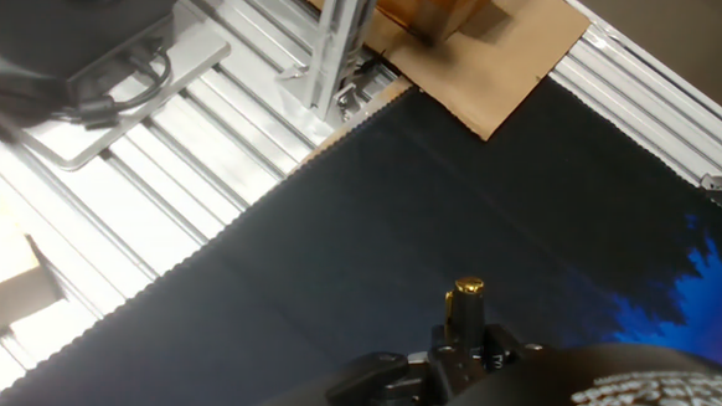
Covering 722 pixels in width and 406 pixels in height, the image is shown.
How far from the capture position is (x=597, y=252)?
53.4 cm

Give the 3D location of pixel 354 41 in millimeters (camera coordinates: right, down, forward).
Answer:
(-6, -136, 474)

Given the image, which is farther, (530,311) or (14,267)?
(530,311)

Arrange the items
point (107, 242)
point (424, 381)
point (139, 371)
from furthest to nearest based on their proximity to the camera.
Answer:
1. point (107, 242)
2. point (139, 371)
3. point (424, 381)

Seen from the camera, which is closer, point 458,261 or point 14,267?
point 14,267

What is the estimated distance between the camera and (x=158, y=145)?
1.564 ft

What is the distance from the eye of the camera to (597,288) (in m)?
0.510

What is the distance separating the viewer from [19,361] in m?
0.362

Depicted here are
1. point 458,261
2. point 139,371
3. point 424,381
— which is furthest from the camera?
point 458,261

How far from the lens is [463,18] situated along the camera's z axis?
24.59 inches

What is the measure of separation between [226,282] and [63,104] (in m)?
0.189

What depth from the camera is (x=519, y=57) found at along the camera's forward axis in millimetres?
643

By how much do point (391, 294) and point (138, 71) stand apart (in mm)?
293

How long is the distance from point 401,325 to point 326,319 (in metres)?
0.060

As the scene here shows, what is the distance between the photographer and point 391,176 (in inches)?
20.42

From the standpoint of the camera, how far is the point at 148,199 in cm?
44.8

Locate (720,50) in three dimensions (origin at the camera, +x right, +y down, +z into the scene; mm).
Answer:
(1090, -463, 1684)

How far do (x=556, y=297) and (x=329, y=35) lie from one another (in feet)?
0.982

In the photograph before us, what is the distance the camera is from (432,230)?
498 millimetres

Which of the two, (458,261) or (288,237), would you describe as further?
(458,261)

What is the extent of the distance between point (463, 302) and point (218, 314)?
293mm

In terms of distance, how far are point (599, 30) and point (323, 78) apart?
0.438 meters

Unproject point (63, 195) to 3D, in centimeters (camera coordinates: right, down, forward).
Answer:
(-22.4, -0.6, 43.2)
